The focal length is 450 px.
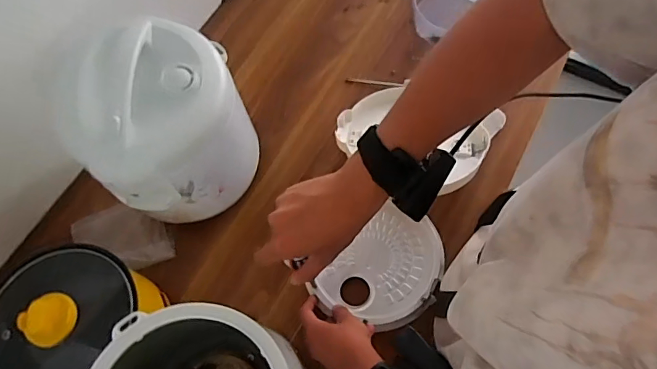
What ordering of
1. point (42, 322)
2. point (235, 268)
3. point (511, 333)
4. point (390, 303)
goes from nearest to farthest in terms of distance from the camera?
point (511, 333) < point (42, 322) < point (390, 303) < point (235, 268)

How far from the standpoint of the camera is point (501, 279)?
29.2 centimetres

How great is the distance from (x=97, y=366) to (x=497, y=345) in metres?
0.377

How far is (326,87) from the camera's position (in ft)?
2.545

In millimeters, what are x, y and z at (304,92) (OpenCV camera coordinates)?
(-39, -156, 781)

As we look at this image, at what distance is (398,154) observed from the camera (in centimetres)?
37.2

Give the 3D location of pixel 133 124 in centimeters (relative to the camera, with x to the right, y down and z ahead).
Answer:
(-20.3, -6.2, 49.1)

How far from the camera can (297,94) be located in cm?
78.1

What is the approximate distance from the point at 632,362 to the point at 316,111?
635 millimetres

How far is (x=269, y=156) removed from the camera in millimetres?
747

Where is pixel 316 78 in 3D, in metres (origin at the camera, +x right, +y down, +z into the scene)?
(-0.019, -0.183, 0.789)

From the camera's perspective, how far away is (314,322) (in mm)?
537

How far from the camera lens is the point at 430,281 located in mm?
602

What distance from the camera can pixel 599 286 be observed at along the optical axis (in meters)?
0.232

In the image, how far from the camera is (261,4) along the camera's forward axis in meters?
0.881

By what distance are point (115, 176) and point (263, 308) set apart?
26.2 cm

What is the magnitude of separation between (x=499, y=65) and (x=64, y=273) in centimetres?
58.6

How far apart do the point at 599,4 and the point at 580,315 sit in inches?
7.63

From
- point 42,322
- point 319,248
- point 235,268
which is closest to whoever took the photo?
point 319,248

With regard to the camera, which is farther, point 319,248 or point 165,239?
point 165,239

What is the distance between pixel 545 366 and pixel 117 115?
1.514 ft

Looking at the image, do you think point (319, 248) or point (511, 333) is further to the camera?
point (319, 248)

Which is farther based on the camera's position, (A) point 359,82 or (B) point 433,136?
(A) point 359,82
